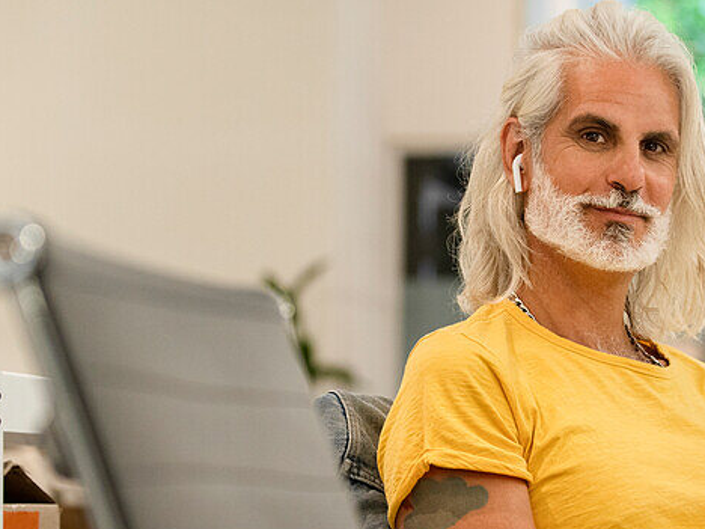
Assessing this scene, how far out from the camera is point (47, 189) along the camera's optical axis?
6783 millimetres

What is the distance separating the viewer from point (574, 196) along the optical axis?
1.92 metres

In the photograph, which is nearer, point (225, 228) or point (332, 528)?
point (332, 528)

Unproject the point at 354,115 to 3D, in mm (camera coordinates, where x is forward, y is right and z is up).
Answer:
(6955, 10, 626)

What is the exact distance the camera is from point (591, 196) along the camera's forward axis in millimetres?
1912

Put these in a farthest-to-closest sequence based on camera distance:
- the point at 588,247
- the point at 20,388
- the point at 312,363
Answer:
the point at 312,363 → the point at 588,247 → the point at 20,388

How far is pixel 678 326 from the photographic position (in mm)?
2095

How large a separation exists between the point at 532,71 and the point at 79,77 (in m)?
5.07

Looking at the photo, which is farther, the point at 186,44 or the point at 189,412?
the point at 186,44

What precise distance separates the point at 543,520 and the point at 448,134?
18.9 feet

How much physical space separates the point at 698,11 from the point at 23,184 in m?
3.26

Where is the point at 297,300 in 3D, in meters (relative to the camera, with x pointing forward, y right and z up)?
(6.46, -0.21, -0.14)

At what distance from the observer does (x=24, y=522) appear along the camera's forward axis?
5.30 feet

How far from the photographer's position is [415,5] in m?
7.42

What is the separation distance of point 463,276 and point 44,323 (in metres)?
1.23

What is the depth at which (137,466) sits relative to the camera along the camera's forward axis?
908mm

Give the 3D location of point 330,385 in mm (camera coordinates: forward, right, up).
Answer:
(6497, -86, -477)

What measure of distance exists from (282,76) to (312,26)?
240 mm

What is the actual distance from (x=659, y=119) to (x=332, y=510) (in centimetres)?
92

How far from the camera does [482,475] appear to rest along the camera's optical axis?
5.21 feet

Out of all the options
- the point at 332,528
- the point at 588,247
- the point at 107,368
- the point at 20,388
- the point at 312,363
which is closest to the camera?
the point at 107,368

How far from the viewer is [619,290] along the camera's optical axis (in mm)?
1942

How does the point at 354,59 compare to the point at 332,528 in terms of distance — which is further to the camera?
the point at 354,59
